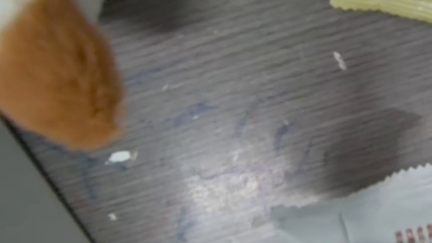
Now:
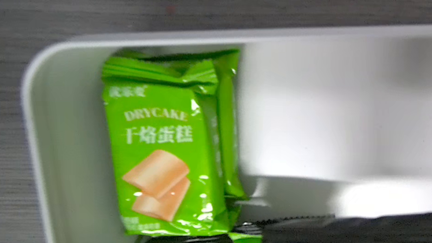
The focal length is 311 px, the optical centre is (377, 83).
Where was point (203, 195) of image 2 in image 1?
out of view
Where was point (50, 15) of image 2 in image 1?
out of view
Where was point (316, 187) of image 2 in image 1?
out of view
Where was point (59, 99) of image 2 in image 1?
out of view
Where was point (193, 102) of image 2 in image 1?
out of view
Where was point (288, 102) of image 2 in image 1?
out of view
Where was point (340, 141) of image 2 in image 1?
out of view
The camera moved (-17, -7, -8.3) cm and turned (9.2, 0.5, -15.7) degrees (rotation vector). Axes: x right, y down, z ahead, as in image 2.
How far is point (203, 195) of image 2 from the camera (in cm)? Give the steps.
Same point in image 1: out of view, so can't triangulate
Depth ≈ 14.0 cm
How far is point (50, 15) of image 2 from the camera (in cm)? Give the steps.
Same point in image 1: out of view, so can't triangulate
Depth ≈ 16.1 cm
